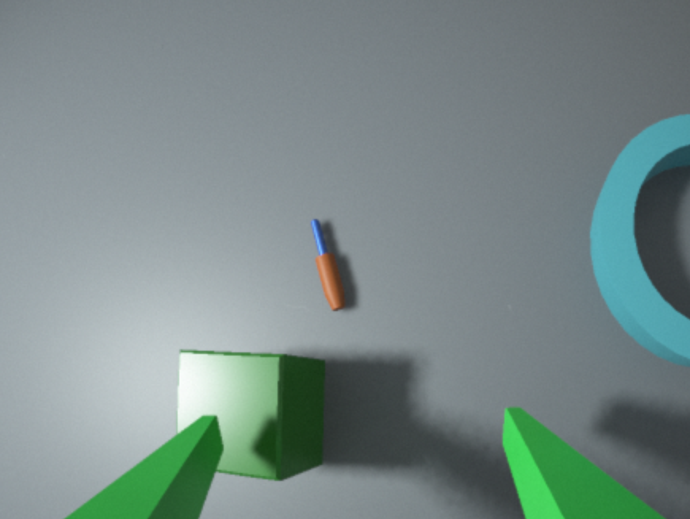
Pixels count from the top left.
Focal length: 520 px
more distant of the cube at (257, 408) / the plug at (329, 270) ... the plug
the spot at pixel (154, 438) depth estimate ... 0.239 meters
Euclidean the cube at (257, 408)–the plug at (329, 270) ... 0.069 meters
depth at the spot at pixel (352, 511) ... 0.201 meters
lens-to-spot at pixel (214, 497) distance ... 0.222 meters
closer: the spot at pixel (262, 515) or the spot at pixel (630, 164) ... the spot at pixel (630, 164)
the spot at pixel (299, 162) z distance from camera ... 0.248 meters
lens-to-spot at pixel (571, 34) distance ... 0.221 meters
